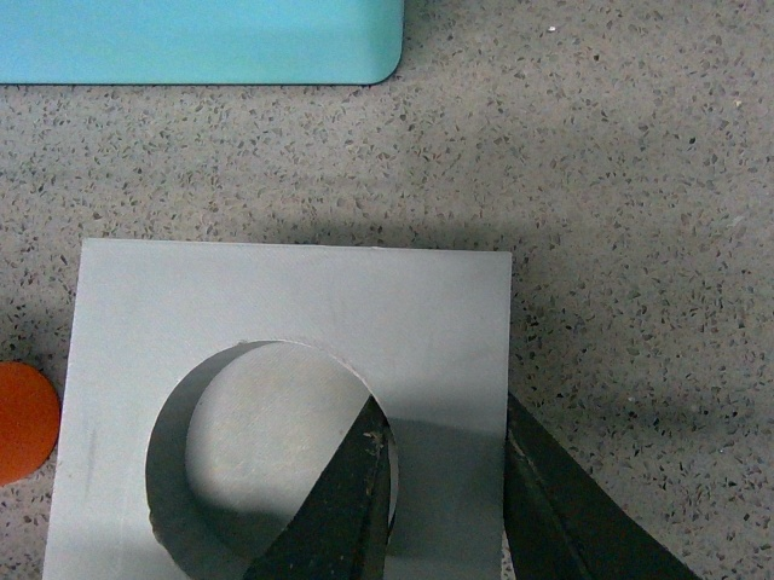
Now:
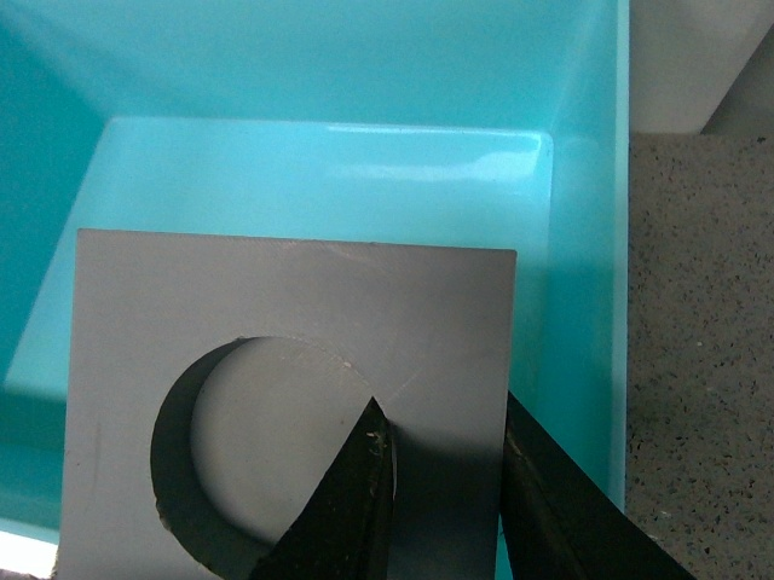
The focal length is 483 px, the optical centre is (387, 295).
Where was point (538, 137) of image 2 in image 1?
out of view
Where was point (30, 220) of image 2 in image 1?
out of view
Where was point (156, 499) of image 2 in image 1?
moved
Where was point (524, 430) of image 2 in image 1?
on the gripper
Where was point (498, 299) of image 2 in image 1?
moved
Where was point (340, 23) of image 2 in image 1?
out of view
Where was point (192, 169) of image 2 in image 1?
out of view
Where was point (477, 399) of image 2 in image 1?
moved
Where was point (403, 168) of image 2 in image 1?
out of view
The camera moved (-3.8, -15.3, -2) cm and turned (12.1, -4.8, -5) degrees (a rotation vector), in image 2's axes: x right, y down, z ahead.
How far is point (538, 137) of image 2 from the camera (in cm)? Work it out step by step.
In image 1: out of view, so can't triangulate
Depth ~ 27.8 cm
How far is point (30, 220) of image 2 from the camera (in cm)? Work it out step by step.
In image 1: out of view, so can't triangulate
Depth ~ 28.7 cm
